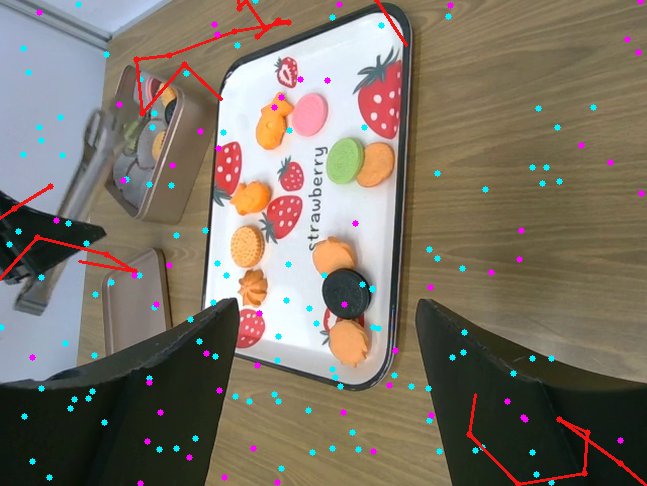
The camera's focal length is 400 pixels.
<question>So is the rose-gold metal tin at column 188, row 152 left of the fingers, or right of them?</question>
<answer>left</answer>
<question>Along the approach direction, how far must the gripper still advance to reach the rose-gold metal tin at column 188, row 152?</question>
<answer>roughly 13.4 inches</answer>
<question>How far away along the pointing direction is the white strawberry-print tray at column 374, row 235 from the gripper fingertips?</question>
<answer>roughly 6.1 inches</answer>
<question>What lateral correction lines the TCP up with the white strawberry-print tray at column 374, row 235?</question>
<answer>right by 1.7 inches</answer>
